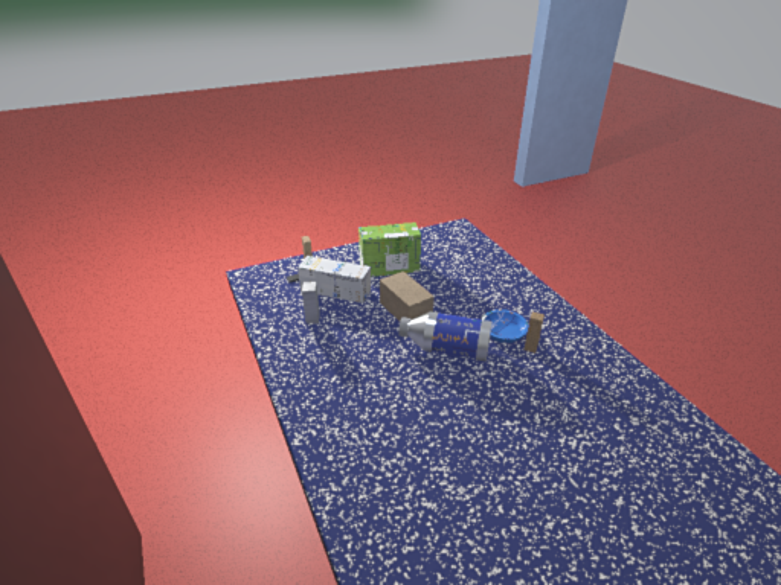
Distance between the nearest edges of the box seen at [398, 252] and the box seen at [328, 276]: 4 cm
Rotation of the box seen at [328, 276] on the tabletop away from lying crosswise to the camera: 18°
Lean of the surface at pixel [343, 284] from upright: 1°
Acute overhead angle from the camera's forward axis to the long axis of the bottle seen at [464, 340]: 75°
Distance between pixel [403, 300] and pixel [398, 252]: 16 cm
